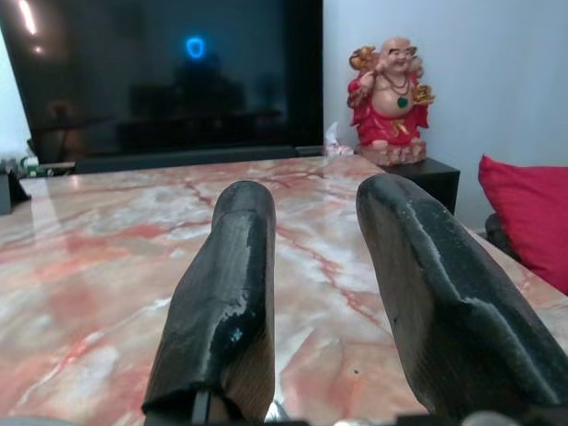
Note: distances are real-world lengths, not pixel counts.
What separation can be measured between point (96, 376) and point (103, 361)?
15mm

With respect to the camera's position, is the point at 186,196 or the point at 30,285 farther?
the point at 186,196

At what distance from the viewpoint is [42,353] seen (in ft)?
0.934

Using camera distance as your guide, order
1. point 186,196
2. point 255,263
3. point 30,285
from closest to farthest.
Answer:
point 255,263 < point 30,285 < point 186,196

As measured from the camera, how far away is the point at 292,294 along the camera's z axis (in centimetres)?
34.0

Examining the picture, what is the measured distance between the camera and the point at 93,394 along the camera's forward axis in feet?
0.802

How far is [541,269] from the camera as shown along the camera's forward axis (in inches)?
30.95

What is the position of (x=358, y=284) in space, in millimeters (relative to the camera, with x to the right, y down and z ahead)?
(70, 67, 350)

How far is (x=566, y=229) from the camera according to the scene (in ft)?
2.606

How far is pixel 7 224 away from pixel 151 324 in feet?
1.310

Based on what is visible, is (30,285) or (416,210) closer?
(416,210)

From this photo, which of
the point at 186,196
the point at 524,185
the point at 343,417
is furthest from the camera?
the point at 524,185

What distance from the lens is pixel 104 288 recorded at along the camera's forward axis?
0.366m

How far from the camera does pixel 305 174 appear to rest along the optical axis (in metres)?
0.725

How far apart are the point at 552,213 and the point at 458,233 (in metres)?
0.935

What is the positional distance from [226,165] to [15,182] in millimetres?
393

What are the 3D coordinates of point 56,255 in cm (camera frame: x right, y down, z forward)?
(-27.4, 5.1, 44.3)

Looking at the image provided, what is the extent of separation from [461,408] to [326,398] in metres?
0.181

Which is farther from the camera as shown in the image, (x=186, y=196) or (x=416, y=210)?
(x=186, y=196)

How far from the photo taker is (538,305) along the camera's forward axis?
31.2 cm

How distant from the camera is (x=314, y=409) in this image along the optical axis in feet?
0.742

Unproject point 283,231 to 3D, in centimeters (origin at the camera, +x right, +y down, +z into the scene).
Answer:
(-0.1, 2.3, 47.1)

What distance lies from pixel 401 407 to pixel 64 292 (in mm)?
322
